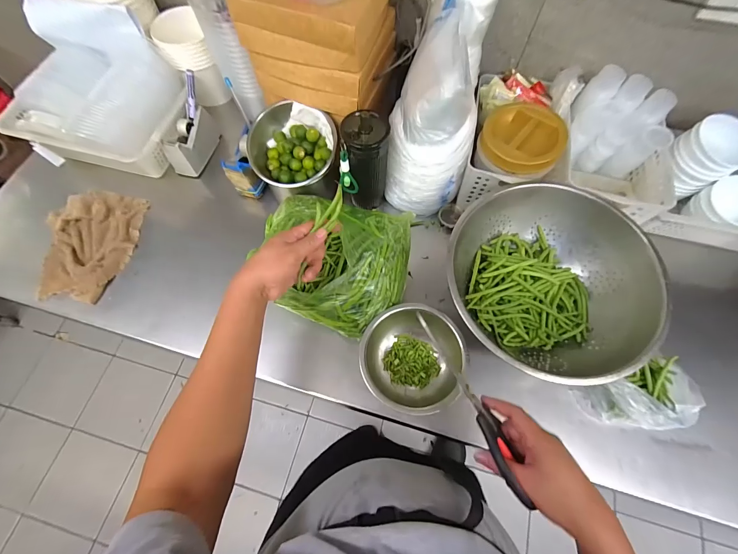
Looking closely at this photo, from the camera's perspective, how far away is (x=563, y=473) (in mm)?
335

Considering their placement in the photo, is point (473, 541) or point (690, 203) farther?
point (690, 203)

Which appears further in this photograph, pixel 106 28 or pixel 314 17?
pixel 106 28

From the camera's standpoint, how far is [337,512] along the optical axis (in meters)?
0.33

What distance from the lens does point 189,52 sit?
750 millimetres

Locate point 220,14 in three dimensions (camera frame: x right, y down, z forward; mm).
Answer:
(-285, -502, 627)

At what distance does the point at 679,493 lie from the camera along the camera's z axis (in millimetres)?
520

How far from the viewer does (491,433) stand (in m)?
0.37

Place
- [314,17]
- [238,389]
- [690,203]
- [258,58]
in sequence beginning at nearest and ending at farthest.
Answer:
[238,389] → [314,17] → [258,58] → [690,203]

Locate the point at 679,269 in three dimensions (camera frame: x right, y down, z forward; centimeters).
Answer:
(70.1, -1.6, 74.1)

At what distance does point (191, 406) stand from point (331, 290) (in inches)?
10.26

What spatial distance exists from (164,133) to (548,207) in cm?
79.2

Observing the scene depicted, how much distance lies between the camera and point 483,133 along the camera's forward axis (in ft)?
1.94

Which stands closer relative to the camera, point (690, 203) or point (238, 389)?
point (238, 389)

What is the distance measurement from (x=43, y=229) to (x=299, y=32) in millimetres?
743

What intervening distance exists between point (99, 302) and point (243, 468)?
94.8cm

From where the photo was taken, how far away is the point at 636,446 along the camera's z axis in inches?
21.24

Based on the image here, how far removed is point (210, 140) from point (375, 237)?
0.51m

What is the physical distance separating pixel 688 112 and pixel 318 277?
81.0 cm

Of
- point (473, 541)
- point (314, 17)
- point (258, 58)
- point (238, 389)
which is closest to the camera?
point (473, 541)

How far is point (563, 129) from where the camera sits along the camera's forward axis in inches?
22.32

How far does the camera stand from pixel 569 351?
0.57 meters

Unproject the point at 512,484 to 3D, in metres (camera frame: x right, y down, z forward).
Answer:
(0.154, 0.222, 0.351)
